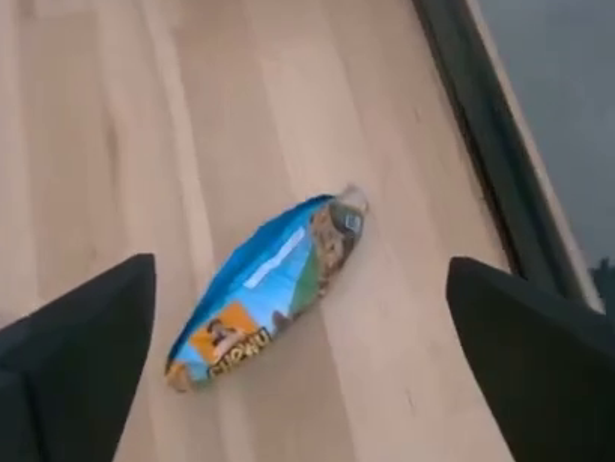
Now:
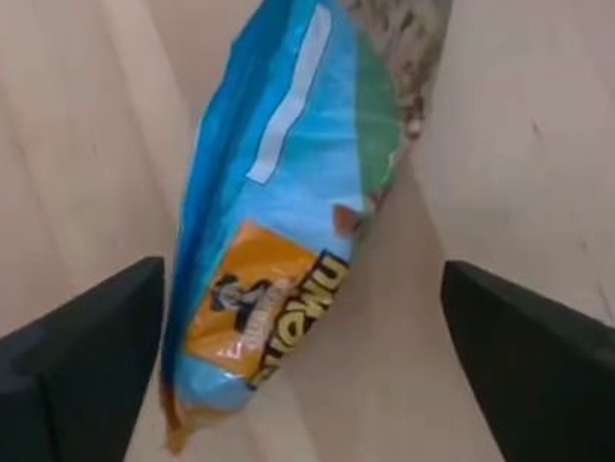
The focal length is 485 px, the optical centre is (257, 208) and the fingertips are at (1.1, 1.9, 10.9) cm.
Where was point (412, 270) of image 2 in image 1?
[317, 372]
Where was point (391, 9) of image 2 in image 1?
[326, 241]
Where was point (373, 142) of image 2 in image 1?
[301, 290]
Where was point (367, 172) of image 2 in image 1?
[293, 302]
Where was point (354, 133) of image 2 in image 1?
[295, 283]
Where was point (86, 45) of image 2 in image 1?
[174, 233]
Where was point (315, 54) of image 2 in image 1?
[292, 245]
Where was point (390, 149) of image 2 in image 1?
[307, 296]
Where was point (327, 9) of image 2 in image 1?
[304, 230]
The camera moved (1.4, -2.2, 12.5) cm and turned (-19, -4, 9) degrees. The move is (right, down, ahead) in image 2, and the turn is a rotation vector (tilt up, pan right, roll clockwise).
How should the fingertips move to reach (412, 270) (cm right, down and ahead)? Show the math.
Same point in image 1: (317, 372)
Lens distortion: small
Corrected for the turn = (317, 372) rotated by (19, 4, -9) degrees = (360, 193)
Parallax in y = 193 - 270 = -77 px
Pixels from centre = 193 - 208 = -15 px
Depth = (focal length * move down - pixels from centre * move ahead) / parallax = (485 * (-2.2) - (-15) * 12.5) / (-77) = (-1067 - (-187.5)) / (-77) = -879.5 / (-77) = 11.4 cm
Right of the camera = (x - centre x) * depth / focal length = (412 - 257) * 11.4 / 485 = 3.6 cm
Down from the camera = (y - centre y) * depth / focal length = (270 - 208) * 11.4 / 485 = 1.5 cm
Offset = (right, down, depth) - fingertips = (3.6, 1.5, 11.4) - (1.1, 1.9, 10.9) = (2.5, -0.4, 0.5) cm
Between the fingers? maybe
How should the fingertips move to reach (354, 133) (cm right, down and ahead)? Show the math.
Same point in image 1: (295, 283)
Lens distortion: too large to triangulate
Depth: about 9.0 cm
Right of the camera = (x - centre x) * depth / focal length = (354 - 257) * 9.0 / 485 = 1.8 cm
Down from the camera = (y - centre y) * depth / focal length = (133 - 208) * 9.0 / 485 = -1.4 cm
Offset = (right, down, depth) - fingertips = (1.8, -1.4, 9.0) - (1.1, 1.9, 10.9) = (0.7, -3.3, -1.9) cm
Between the fingers? no
